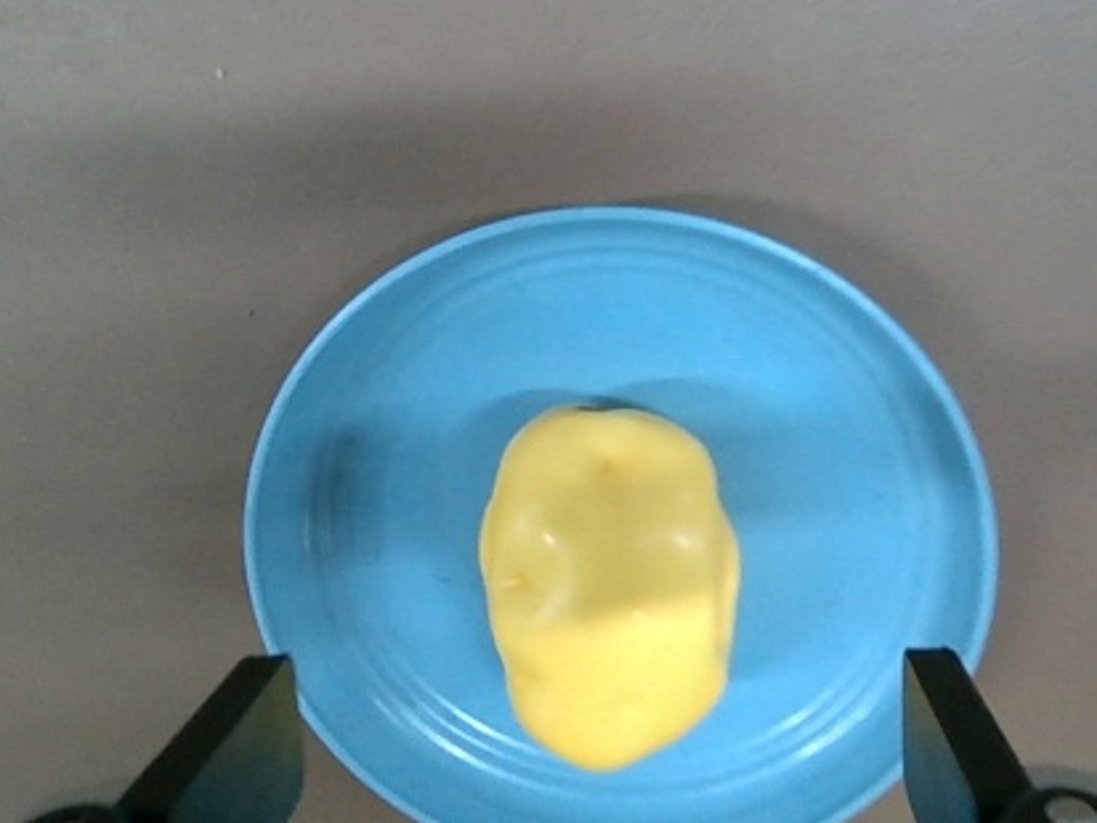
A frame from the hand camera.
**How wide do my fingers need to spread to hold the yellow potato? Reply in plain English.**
Side to side, the width of the yellow potato is about 6.0 cm.

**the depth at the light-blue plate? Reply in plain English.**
The light-blue plate has a depth from the camera of 26.8 cm.

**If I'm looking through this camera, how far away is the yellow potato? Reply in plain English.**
The distance from the camera to the yellow potato is 23.5 cm.

